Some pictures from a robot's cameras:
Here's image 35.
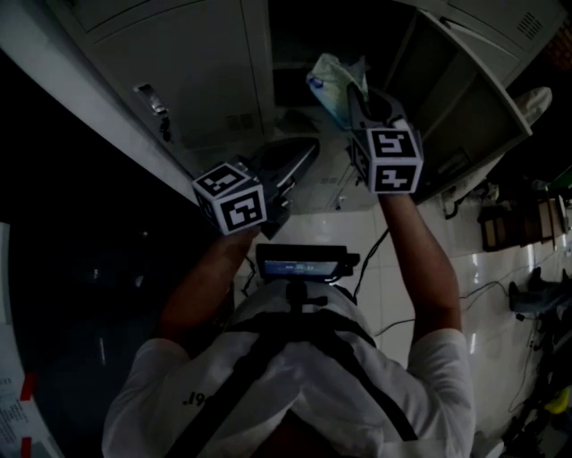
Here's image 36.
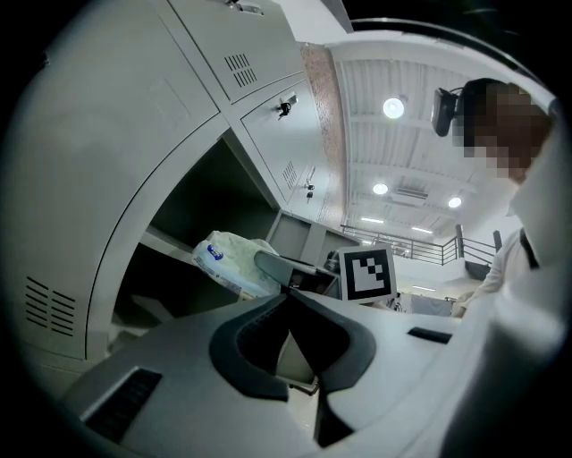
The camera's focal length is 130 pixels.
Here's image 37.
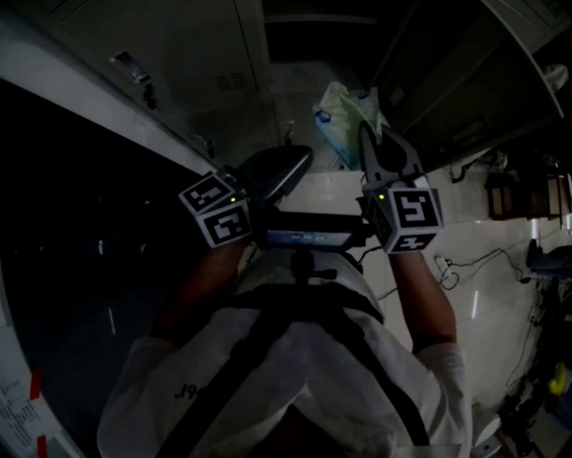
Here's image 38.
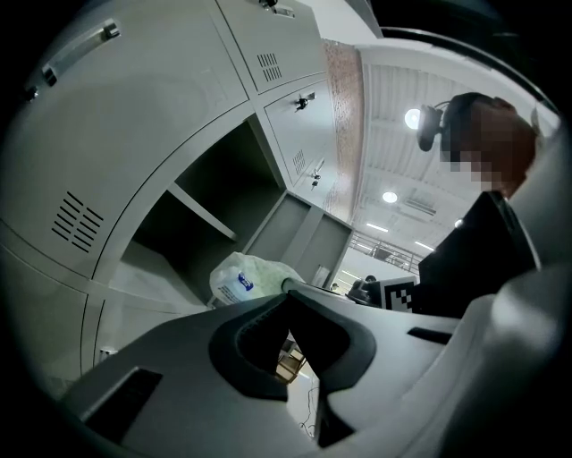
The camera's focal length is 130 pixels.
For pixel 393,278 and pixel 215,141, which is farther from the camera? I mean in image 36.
pixel 215,141
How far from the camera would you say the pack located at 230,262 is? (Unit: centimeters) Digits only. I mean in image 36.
19.5
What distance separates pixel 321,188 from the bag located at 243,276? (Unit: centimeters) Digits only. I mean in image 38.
65.4
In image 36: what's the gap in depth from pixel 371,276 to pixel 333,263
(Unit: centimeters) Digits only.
4.9
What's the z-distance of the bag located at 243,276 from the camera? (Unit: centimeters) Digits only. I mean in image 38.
15.6
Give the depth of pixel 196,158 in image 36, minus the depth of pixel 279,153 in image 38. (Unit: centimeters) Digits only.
-18.7
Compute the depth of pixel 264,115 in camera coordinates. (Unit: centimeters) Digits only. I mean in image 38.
25.4
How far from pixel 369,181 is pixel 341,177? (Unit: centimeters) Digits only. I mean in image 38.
265.9
